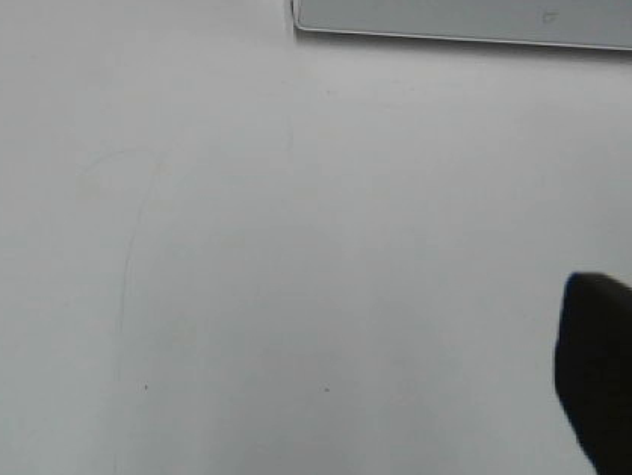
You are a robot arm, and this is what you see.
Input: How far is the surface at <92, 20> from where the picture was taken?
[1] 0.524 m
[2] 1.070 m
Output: 1
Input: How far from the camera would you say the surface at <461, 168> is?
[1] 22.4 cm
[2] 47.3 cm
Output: 2
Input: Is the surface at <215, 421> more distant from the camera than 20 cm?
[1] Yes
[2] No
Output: 1
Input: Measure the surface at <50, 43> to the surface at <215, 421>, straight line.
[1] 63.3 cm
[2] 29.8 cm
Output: 2
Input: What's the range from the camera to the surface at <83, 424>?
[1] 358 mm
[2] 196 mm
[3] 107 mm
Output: 1
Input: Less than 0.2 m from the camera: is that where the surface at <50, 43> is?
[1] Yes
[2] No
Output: 2
